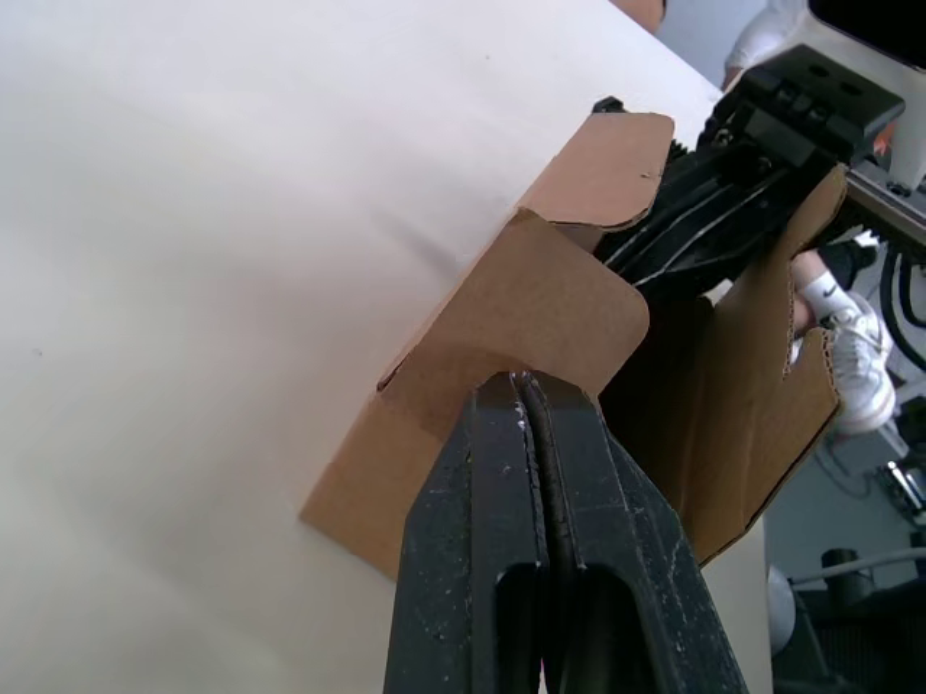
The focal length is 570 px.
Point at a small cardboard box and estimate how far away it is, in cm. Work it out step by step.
Position in the image: (536, 304)
Opposite edges: (471, 268), (769, 499)
Span in pixels = sqrt((769 - 471)^2 + (499 - 268)^2) = 377 px
Physical span: about 6.5 cm
Depth = focal length * physical span / span in pixels = 570 * 6.5 / 377 = 9.8 cm
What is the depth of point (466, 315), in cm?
10.1
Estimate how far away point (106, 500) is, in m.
0.120
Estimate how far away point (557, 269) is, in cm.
10.0
